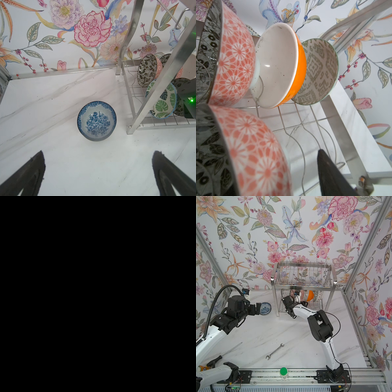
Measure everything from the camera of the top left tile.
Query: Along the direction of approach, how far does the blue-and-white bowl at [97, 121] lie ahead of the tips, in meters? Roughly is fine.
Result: 0.23
